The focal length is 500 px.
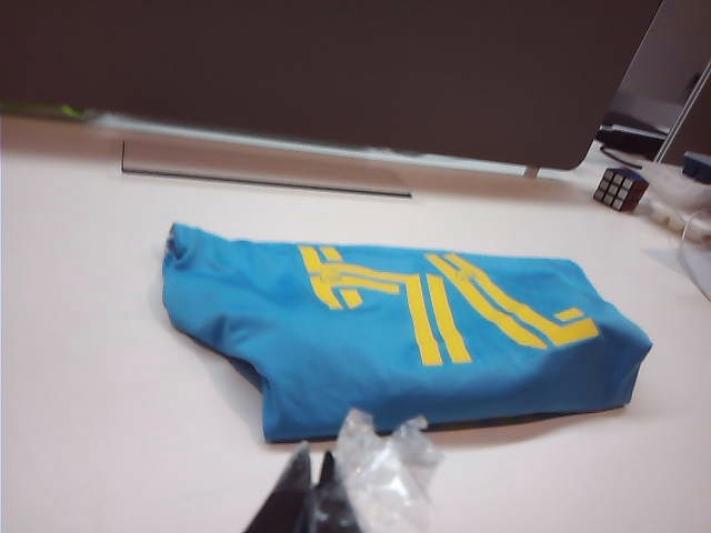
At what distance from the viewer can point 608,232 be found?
80.3 centimetres

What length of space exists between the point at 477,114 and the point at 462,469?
2.098ft

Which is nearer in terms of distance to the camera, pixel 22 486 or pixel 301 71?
pixel 22 486

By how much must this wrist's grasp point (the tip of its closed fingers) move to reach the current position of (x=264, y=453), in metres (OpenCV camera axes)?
(-0.051, 0.075, 0.212)

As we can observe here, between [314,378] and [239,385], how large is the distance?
2.31 inches

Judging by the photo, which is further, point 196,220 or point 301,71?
point 301,71

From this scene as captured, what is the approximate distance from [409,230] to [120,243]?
324 mm

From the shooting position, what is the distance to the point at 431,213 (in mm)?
688

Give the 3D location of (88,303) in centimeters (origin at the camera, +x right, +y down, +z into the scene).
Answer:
(-20.7, 2.7, 37.9)

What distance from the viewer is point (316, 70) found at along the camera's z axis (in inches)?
27.53

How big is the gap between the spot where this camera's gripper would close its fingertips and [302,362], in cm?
23.9

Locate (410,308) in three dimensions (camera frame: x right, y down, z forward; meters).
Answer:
(0.040, 0.036, 0.445)

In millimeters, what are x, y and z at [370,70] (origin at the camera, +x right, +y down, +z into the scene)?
(8, -283, 725)

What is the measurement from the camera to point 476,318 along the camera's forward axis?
44.0 centimetres

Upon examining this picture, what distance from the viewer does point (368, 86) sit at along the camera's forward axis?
73.7 cm

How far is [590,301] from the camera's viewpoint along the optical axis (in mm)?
460

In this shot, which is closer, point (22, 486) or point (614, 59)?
point (22, 486)

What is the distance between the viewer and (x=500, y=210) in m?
0.768

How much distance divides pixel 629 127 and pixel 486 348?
128.0cm

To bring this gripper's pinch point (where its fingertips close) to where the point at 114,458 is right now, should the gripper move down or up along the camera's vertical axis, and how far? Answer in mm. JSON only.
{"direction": "down", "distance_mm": 68}

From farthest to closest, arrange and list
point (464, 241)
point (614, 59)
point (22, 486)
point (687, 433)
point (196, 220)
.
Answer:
point (614, 59), point (464, 241), point (196, 220), point (687, 433), point (22, 486)

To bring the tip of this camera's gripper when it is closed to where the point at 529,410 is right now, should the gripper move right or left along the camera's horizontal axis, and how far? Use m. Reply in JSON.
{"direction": "right", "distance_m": 0.131}

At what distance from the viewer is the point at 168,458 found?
0.289m

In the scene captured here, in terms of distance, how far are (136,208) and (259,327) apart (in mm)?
249

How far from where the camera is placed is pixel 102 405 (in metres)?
0.308

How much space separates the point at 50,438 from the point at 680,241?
0.914 m

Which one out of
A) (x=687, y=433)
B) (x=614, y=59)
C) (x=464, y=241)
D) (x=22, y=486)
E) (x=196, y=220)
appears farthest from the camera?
(x=614, y=59)
